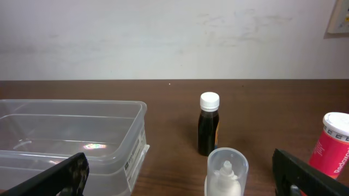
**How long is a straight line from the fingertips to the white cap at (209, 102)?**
roughly 0.190 m

